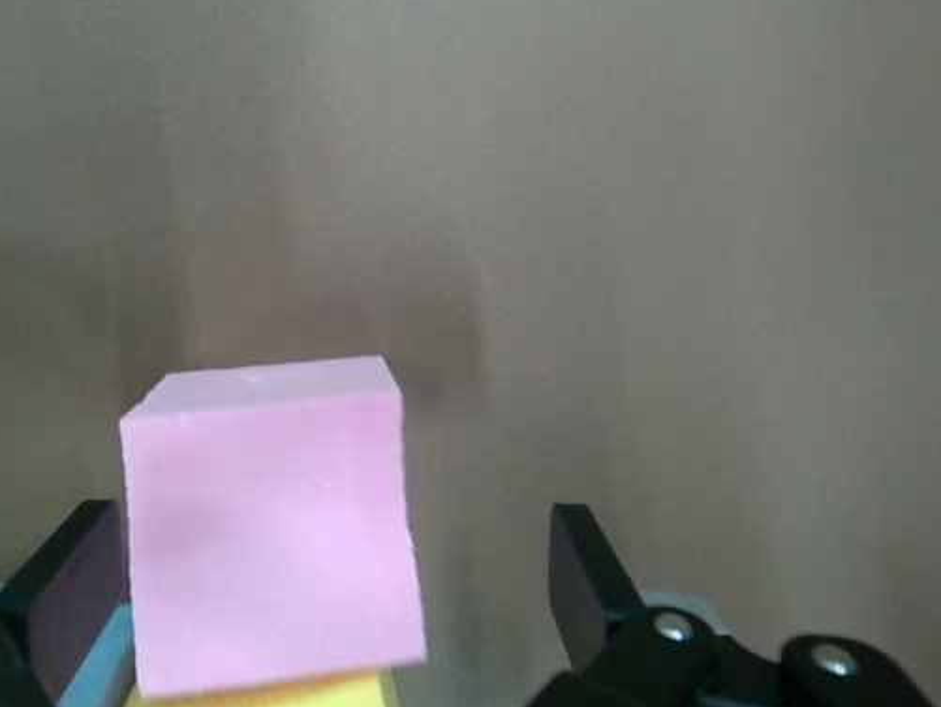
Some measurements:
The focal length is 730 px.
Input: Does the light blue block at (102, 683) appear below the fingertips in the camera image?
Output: yes
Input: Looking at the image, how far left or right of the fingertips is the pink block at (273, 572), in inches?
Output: 0.5 left
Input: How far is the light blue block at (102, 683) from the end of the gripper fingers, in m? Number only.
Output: 0.066
